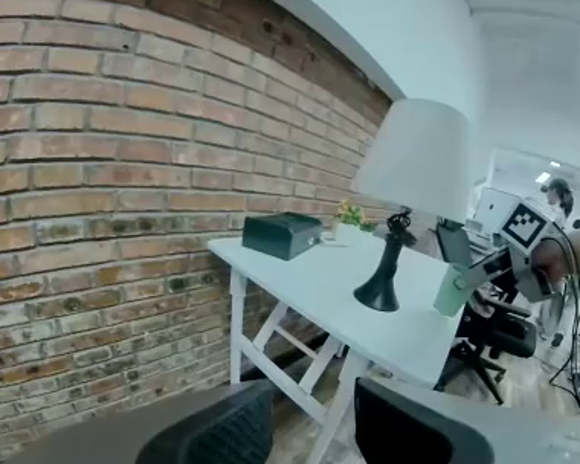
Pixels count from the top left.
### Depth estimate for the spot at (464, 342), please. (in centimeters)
The depth is 130.9 centimeters.

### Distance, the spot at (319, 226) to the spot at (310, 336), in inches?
roughly 31.8 inches

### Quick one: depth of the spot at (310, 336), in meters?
Looks like 1.251 meters.

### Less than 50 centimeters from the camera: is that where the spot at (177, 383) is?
No

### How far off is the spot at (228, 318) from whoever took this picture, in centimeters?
The depth is 80.0 centimeters.

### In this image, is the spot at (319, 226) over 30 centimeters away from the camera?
Yes

